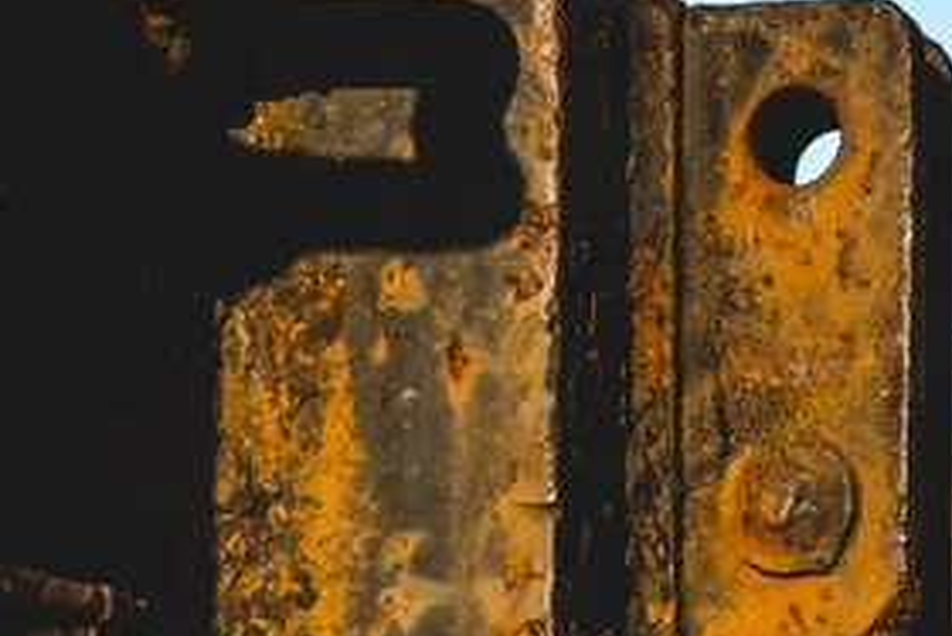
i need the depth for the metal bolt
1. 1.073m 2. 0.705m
1
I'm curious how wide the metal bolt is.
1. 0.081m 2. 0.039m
2
